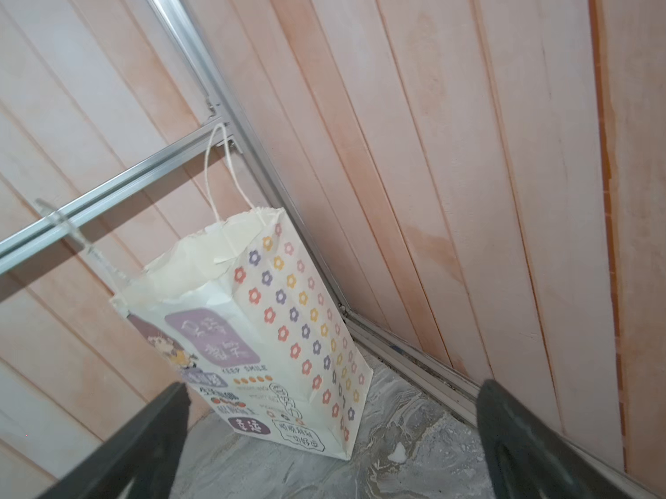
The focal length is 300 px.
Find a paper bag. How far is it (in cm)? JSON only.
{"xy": [276, 335], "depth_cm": 28.4}
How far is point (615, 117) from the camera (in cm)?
14.3
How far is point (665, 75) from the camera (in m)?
0.12
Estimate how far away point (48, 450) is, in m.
0.43
